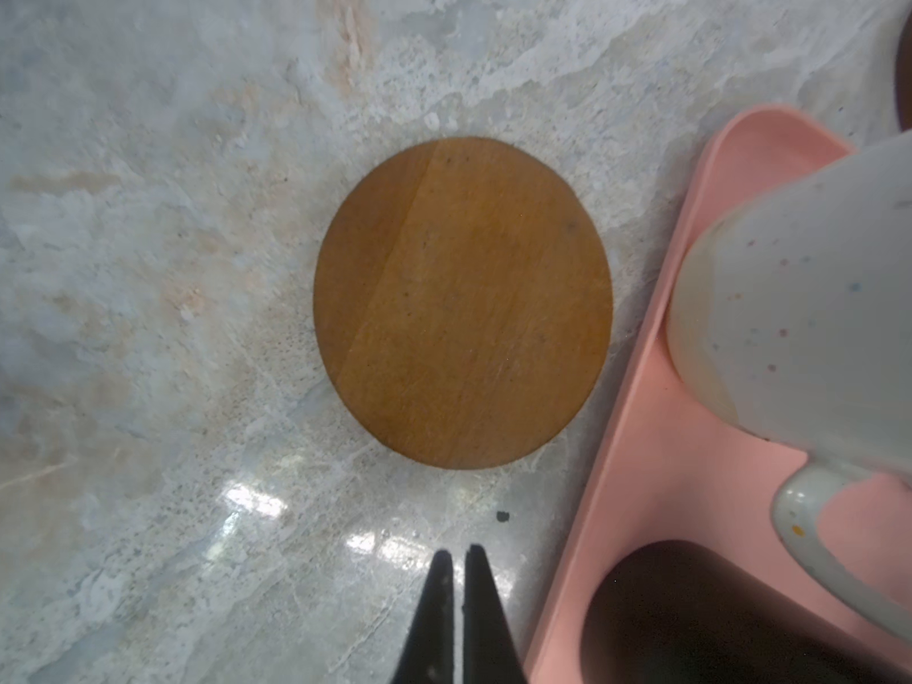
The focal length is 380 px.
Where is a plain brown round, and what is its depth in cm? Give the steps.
Position in the image: (461, 301)
Opposite edges: (313, 303), (613, 303)
Apparent span = 613 - 313 = 300 px
Physical span ≈ 10.8 cm
Distance = focal length · physical span / apparent span = 380 · 10.8 / 300 = 13.7 cm
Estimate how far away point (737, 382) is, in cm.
12.1
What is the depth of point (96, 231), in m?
0.123
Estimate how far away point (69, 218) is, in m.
0.122
